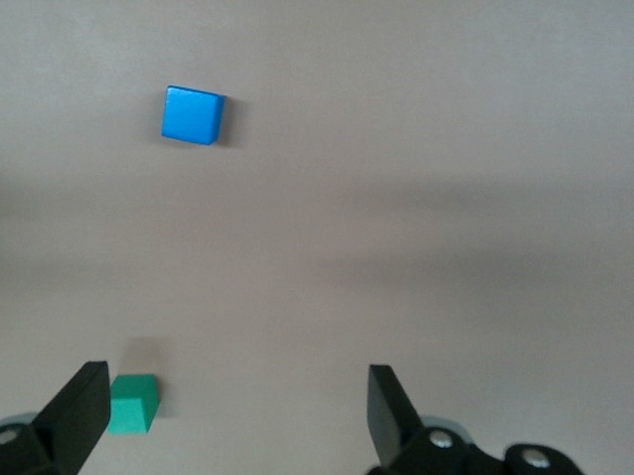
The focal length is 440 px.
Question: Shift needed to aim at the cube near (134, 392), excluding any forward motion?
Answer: 0.150 m to the left, 0.192 m down

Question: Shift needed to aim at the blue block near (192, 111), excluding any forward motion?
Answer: 0.063 m to the left, 0.128 m up

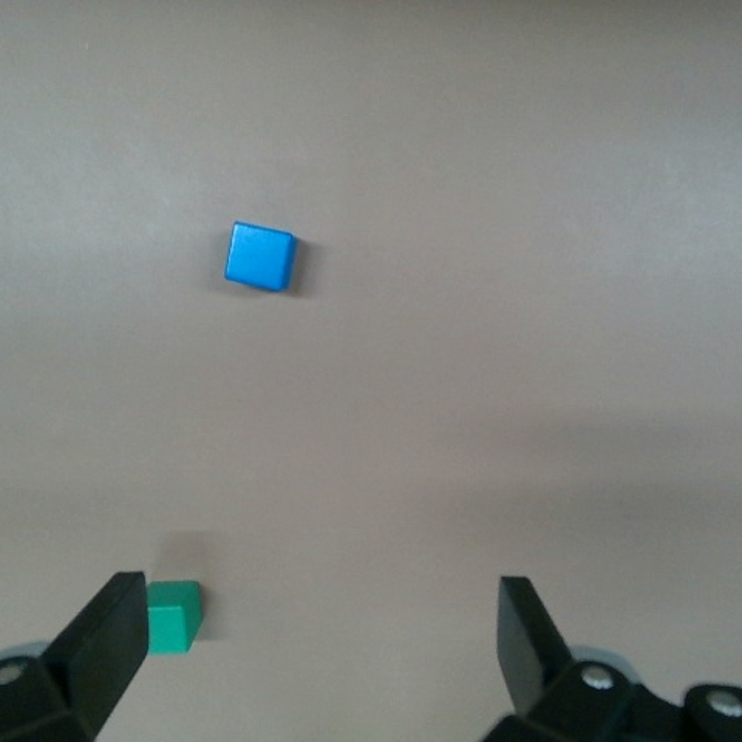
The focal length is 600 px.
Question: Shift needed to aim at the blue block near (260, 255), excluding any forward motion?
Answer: 0.078 m to the left, 0.119 m up

